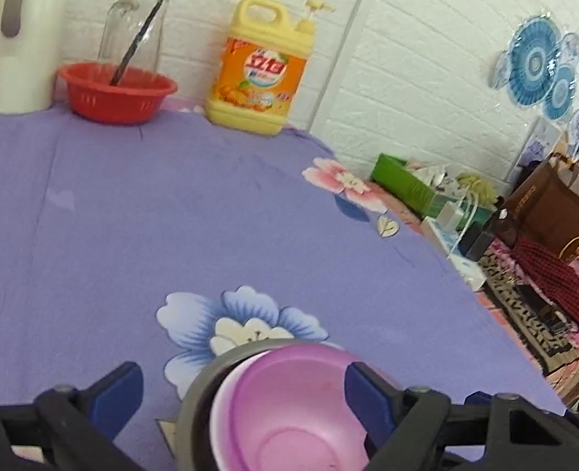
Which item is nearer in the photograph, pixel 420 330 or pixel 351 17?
pixel 420 330

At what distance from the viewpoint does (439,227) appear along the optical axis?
80.0 cm

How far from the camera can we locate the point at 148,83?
0.558 metres

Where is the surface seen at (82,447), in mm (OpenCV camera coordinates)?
(-39, 40, 63)

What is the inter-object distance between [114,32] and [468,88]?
0.894m

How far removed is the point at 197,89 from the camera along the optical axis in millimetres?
728

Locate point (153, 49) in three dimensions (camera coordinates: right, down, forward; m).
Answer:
(-0.194, -0.278, 0.534)

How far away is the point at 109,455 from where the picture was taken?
0.203 feet

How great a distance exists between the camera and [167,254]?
12.93 inches

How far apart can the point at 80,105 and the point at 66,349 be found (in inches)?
16.50

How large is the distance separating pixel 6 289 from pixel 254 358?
0.588ft

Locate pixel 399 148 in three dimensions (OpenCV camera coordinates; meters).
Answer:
(0.286, -0.228, 1.020)

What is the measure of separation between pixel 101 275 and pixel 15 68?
0.383 metres

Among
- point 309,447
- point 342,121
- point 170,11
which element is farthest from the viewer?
point 342,121

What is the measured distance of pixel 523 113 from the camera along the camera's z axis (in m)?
1.140

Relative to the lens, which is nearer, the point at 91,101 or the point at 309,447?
the point at 309,447

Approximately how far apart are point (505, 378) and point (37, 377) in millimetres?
398

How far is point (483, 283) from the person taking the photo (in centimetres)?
72.8

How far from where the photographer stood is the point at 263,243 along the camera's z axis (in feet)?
1.303

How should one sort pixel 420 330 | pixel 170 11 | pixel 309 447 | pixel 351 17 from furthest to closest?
pixel 351 17 → pixel 170 11 → pixel 420 330 → pixel 309 447

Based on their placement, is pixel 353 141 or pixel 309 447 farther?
pixel 353 141

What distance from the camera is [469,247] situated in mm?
721

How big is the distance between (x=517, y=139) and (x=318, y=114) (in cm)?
78.8
